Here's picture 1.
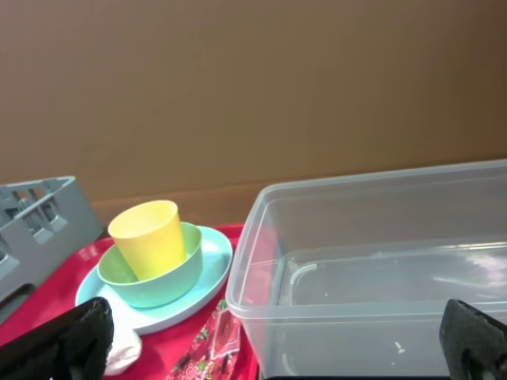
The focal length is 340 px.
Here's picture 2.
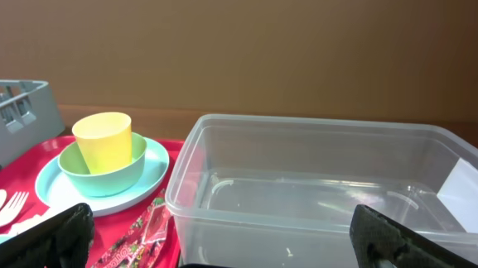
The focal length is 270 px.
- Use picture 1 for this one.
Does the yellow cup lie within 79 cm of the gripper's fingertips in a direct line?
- yes
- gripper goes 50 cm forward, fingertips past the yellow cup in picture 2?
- yes
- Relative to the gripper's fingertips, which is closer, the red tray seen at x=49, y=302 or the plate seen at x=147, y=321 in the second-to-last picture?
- the plate
